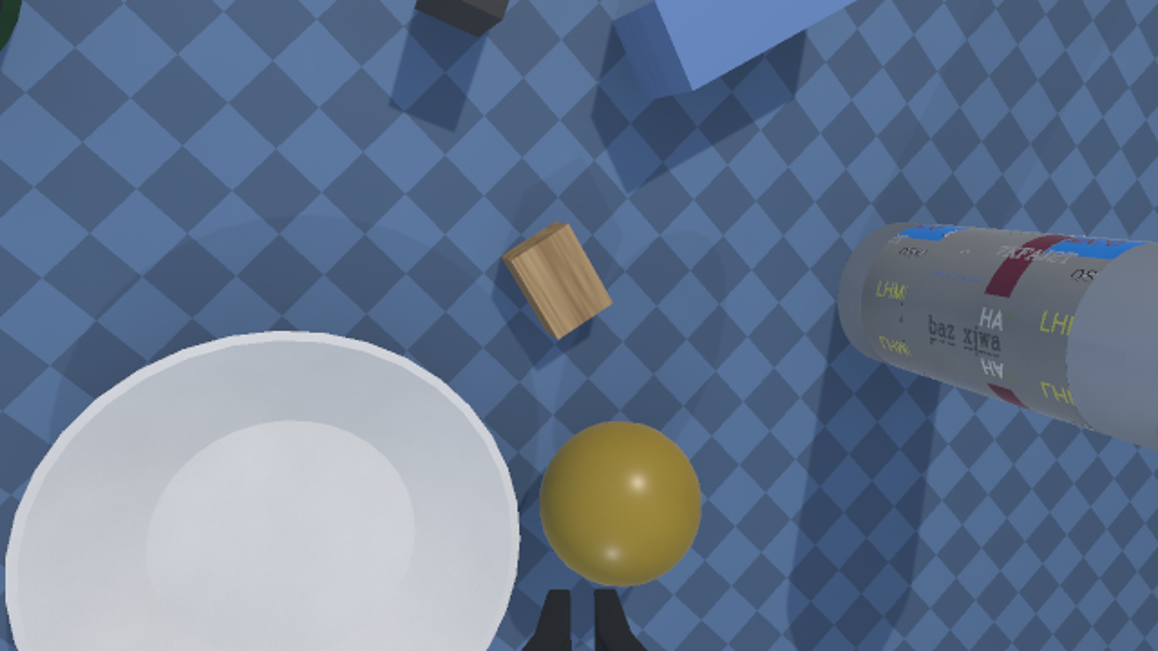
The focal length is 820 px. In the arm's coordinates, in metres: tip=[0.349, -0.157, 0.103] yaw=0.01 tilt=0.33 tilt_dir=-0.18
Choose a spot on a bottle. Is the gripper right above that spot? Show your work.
Bottle: pixel (1015, 319)
Going straight down, the gripper lands at: (469, 449)
Offset right in the picture ≈ 0.159 m
Offset up in the picture ≈ 0.044 m
Picture right, in the arm's axes = (cos(yaw), sin(yaw)) = (cos(0.01), sin(0.01)) = (1.000, 0.010)
Picture up, in the arm's axes = (-sin(yaw), cos(yaw)) = (-0.010, 1.000)
Move = offset right × picture right + offset up × picture up = 0.159 × (1.000, 0.010) + 0.044 × (-0.010, 1.000) = (0.159, 0.046) m
Goal = tip + move = (0.349, -0.157) + (0.159, 0.046) = (0.508, -0.111) m
Length of the move = √(0.159² + 0.046²) = 0.166 m
Lined up (within 0.02 m)? 0.166 ≥ 0.02, so no
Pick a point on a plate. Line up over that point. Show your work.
Plate: pixel (266, 509)
Going straight down, the gripper lands at: (469, 449)
Offset right in the picture ≈ -0.065 m
Offset up in the picture ≈ -0.017 m
Picture right, in the arm's axes = (cos(yaw), sin(yaw)) = (cos(0.01), sin(0.01)) = (1.000, 0.010)
Picture up, in the arm's axes = (-sin(yaw), cos(yaw)) = (-0.010, 1.000)
Move = offset right × picture right + offset up × picture up = -0.065 × (1.000, 0.010) + (-0.017) × (-0.010, 1.000) = (-0.065, -0.018) m
Goal = tip + move = (0.349, -0.157) + (-0.065, -0.018) = (0.284, -0.175) m
Length of the move = √((-0.065)² + (-0.018)²) = 0.067 m
Lined up before moving (within 0.02 m)? 0.067 ≥ 0.02, so no
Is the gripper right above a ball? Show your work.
Ball: pixel (619, 503)
Going straight down, the gripper lands at: (469, 449)
Offset right in the picture ≈ 0.041 m
Offset up in the picture ≈ -0.012 m
Picture right, in the arm's axes = (cos(yaw), sin(yaw)) = (cos(0.01), sin(0.01)) = (1.000, 0.010)
Picture up, in the arm's axes = (-sin(yaw), cos(yaw)) = (-0.010, 1.000)
Move = offset right × picture right + offset up × picture up = 0.041 × (1.000, 0.010) + (-0.012) × (-0.010, 1.000) = (0.041, -0.012) m
Goal = tip + move = (0.349, -0.157) + (0.041, -0.012) = (0.390, -0.169) m
Length of the move = √(0.041² + (-0.012)²) = 0.043 m
Lined up (within 0.02 m)? 0.043 ≥ 0.02, so no
